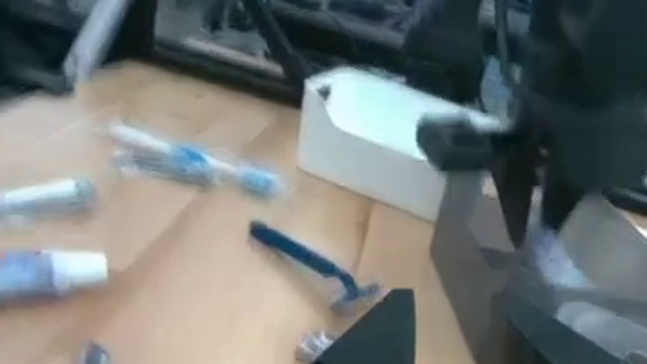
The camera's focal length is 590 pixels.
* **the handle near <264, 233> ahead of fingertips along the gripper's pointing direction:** 30.2 centimeters
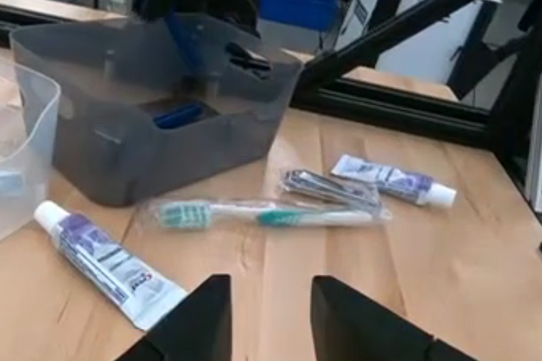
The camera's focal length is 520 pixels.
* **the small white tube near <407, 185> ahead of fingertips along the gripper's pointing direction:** 31.0 centimeters
